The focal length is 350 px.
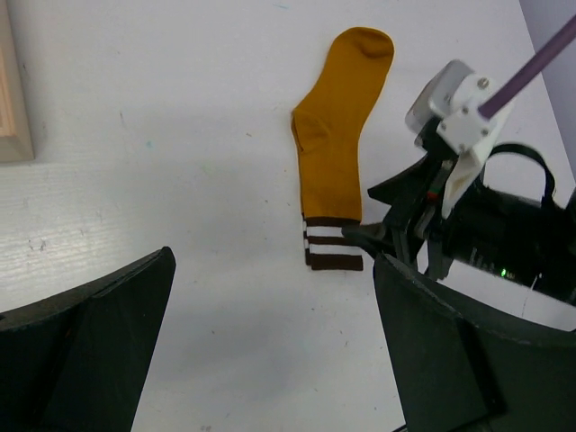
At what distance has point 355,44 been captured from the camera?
464 mm

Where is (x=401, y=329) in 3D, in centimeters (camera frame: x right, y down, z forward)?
(3.8, 3.7, 11.6)

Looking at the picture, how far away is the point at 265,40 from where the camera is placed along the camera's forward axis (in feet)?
1.354

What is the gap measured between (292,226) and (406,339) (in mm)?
279

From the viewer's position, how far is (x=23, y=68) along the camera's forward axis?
30.6 cm

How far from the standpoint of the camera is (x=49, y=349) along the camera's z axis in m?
0.072

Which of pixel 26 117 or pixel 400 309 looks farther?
pixel 26 117

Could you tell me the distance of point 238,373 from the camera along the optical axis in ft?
1.106

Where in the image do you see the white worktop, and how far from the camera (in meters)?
[179, 135], 0.352 meters

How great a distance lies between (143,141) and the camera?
1.105ft

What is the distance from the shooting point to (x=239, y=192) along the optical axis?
368 mm

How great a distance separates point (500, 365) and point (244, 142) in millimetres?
345

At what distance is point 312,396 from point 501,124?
0.306 m

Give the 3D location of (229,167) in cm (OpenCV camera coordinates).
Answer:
(-6.0, -5.3, 36.8)

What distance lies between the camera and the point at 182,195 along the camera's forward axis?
0.343 m

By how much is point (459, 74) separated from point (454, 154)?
0.145 feet

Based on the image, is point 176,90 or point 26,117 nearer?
point 26,117

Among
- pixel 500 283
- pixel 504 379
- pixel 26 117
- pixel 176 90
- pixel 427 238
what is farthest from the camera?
pixel 500 283
